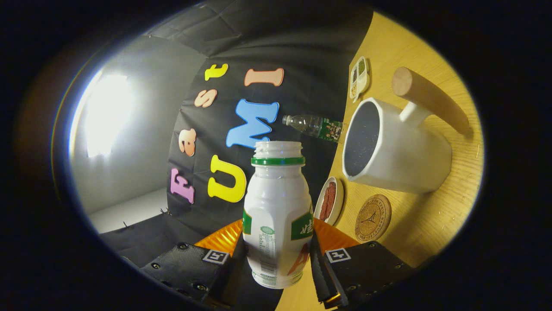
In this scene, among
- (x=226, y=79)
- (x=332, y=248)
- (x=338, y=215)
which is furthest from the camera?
(x=226, y=79)

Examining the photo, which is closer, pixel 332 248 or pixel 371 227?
pixel 332 248

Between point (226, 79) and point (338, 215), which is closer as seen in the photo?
point (338, 215)

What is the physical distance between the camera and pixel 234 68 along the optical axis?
852mm

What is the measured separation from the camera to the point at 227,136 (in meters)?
0.89

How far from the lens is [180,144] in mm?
998

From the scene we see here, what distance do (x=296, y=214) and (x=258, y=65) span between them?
44.27 inches

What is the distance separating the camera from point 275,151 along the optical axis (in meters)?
0.09

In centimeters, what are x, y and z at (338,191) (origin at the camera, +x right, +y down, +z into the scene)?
(13.8, 8.3, 30.9)

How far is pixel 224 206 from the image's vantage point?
2.927 ft

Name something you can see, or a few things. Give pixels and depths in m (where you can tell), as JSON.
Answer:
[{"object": "white juice bottle", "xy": [277, 207], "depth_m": 0.085}, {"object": "clear plastic bottle", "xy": [313, 125]}, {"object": "white cup", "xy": [398, 147], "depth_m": 0.083}, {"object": "round cork coaster", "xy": [373, 217], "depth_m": 0.164}, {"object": "small white dish", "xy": [330, 200], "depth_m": 0.362}, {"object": "wooden table", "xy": [431, 216]}]

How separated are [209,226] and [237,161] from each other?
2.187ft

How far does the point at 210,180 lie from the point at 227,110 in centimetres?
58.5

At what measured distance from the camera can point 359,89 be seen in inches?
12.61

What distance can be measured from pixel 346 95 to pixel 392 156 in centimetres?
82.9

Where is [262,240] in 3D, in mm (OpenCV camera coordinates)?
(-12, 64, 84)

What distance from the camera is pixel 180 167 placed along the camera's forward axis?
1005 millimetres

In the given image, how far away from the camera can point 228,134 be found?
2.923 ft
